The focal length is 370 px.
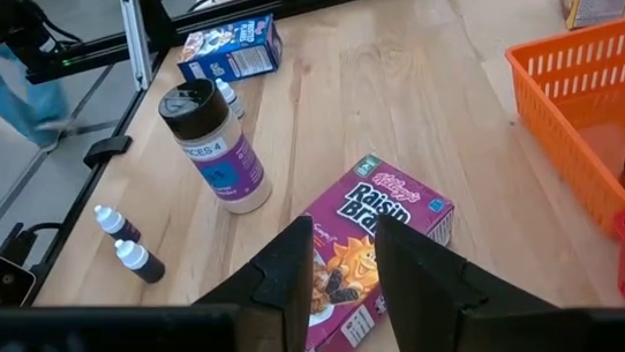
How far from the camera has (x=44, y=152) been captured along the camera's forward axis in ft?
6.66

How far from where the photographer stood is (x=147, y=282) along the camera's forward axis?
0.30 meters

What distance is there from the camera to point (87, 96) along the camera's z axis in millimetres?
2372

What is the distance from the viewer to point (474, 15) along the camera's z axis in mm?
423

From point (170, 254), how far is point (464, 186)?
0.24 meters

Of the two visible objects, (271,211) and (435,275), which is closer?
(435,275)

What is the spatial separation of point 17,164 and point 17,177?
14.1 cm

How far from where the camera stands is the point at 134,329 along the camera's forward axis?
0.115 ft

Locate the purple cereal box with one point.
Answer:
[368, 244]

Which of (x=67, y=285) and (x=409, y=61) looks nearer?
(x=67, y=285)

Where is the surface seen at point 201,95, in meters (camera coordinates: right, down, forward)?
(-0.077, -0.056, 0.253)

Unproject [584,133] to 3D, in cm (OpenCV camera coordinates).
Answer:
(20.4, -3.2, 27.9)

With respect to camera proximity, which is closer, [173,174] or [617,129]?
[617,129]

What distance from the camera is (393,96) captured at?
37.0 cm

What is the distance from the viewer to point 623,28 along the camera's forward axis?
0.27 meters

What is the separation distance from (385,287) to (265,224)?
0.22 meters

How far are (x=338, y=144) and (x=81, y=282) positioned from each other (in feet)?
0.84

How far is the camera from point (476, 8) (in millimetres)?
430
